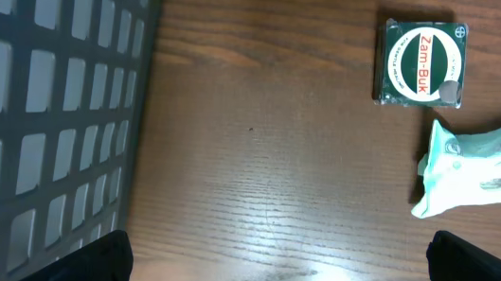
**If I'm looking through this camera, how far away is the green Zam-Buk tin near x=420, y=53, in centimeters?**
Approximately 23.2 cm

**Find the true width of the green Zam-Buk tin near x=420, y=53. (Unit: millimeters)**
Approximately 65 mm

